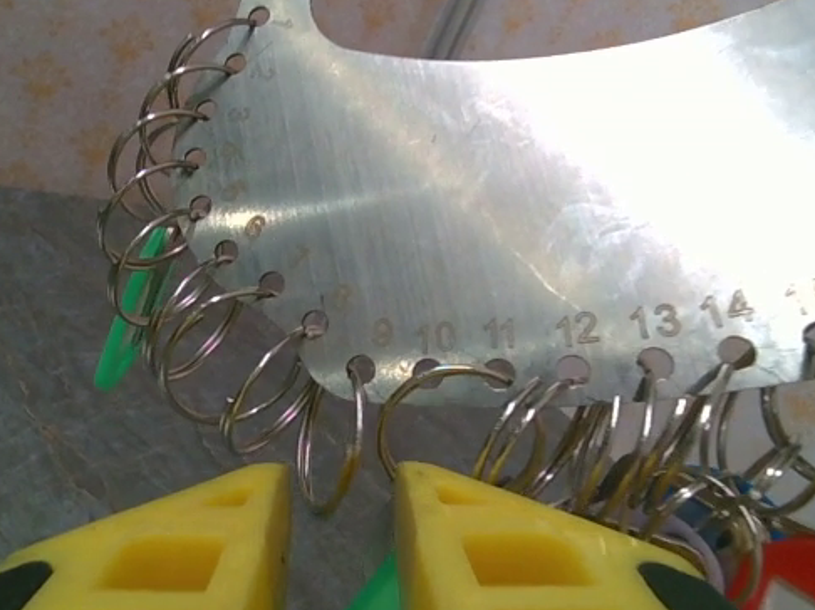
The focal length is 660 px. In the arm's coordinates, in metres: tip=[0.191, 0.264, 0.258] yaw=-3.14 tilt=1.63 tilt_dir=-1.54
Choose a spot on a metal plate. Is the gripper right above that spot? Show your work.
Metal plate: at (599, 206)
Going straight down, the gripper lands at: (346, 494)
Offset right in the picture ≈ 0.016 m
Offset up in the picture ≈ 0.013 m
Picture right, in the arm's axes = (cos(yaw), sin(yaw)) = (cos(-3.14), sin(-3.14)) = (-1.000, -0.002)
Picture up, in the arm's axes = (-sin(yaw), cos(yaw)) = (0.002, -1.000)
Move = offset right · picture right + offset up · picture up = 0.016 · (-1.000, -0.002) + 0.013 · (0.002, -1.000) = (-0.016, -0.013) m
Goal = tip + move = (0.191, 0.264) + (-0.016, -0.013) = (0.175, 0.251) m
Length of the move = √((-0.016)² + (-0.013)²) = 0.021 m
Lined up (within 0.02 m)? 0.021 ≥ 0.02, so no
